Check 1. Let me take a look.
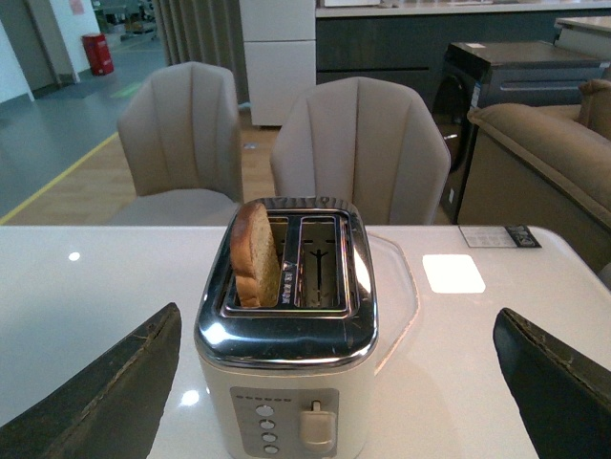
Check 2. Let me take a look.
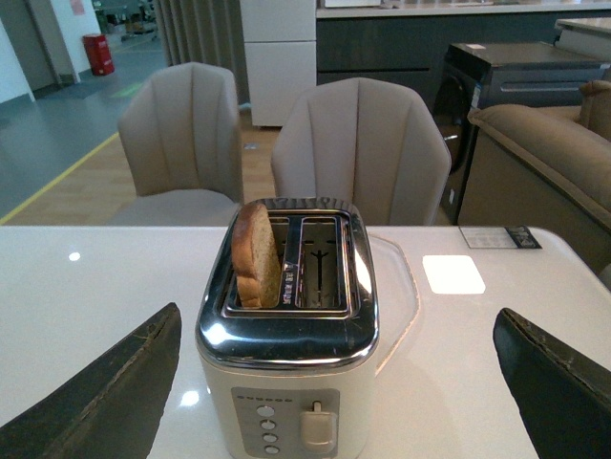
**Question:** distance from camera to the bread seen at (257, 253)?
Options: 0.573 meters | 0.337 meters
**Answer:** 0.337 meters

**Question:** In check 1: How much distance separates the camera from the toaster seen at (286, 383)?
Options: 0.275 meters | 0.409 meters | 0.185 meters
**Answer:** 0.275 meters

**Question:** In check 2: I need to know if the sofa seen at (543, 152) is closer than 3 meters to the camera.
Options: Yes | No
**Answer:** Yes

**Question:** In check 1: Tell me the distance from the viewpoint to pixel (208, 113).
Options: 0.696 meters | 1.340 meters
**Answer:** 1.340 meters

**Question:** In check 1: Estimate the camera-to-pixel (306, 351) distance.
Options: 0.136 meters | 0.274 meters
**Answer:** 0.274 meters

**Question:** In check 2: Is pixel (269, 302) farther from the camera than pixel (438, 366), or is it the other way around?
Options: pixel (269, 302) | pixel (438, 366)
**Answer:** pixel (438, 366)

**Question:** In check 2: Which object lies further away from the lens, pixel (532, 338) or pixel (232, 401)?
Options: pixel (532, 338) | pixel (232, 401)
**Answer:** pixel (232, 401)

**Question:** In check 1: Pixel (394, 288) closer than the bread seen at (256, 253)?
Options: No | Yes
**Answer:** No

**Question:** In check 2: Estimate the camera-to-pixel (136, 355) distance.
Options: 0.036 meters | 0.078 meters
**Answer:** 0.078 meters

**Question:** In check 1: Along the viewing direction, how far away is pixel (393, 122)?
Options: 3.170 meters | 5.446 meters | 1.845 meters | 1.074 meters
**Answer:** 1.074 meters

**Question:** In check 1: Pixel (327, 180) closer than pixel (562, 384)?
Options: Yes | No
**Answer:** No

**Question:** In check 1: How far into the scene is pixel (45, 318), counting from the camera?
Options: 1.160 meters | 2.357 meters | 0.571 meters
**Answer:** 0.571 meters

